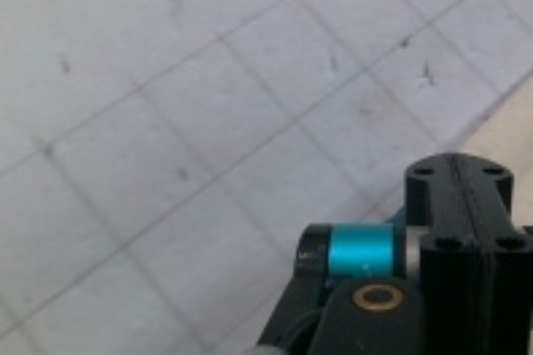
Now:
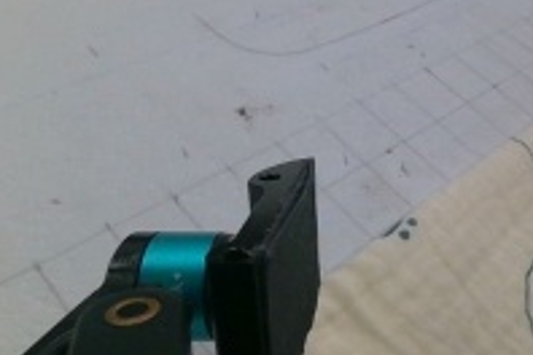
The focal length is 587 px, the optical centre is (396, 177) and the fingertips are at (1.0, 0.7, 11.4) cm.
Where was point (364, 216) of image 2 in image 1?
[362, 165]
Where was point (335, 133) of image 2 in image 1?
[318, 13]
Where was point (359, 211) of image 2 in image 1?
[353, 155]
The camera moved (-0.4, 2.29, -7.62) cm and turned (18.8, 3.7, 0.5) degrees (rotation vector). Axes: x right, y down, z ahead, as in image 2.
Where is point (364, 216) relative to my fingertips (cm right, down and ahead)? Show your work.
Match in image 1: (362, 165)
Lens distortion: small
Without the rotation = (362, 165) rotated by (-18.8, -3.7, -0.5) degrees = (322, 365)
Parallax in y = 365 - 216 = 149 px
Pixels from centre = 365 - 177 = 188 px
Depth = (focal length × move down - pixels from centre × move ahead) / parallax = (587 × 2.29 - 188 × (-7.62)) / 149 = (1344.23 - (-1432.56)) / 149 = 2776.79 / 149 = 18.6 cm
Right of the camera = (x - centre x) × depth / focal length = (364 - 396) × 18.6 / 587 = -1.0 cm
Down from the camera = (y - centre y) × depth / focal length = (216 - 177) × 18.6 / 587 = 1.2 cm
From the fingertips = (right, down, depth) - fingertips = (-1.0, 1.2, 18.6) - (1.0, 0.7, 11.4) = (-2.0, 0.5, 7.2) cm
If I closed now, would that point be between the fingertips? no
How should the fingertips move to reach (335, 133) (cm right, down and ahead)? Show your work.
Match in image 1: (318, 13)
Lens distortion: small
Without the rotation = (318, 13) rotated by (-18.8, -3.7, -0.5) degrees = (282, 210)
Parallax in y = 210 - 133 = 77 px
Pixels from centre = 210 - 177 = 33 px
Depth = (focal length × move down - pixels from centre × move ahead) / parallax = (587 × 2.29 - 33 × (-7.62)) / 77 = (1344.23 - (-251.46)) / 77 = 1595.69 / 77 = 20.7 cm
Right of the camera = (x - centre x) × depth / focal length = (335 - 396) × 20.7 / 587 = -2.2 cm
Down from the camera = (y - centre y) × depth / focal length = (133 - 177) × 20.7 / 587 = -1.6 cm
From the fingertips = (right, down, depth) - fingertips = (-2.2, -1.6, 20.7) - (1.0, 0.7, 11.4) = (-3.2, -2.3, 9.3) cm
If I closed now, would that point be between the fingertips? no
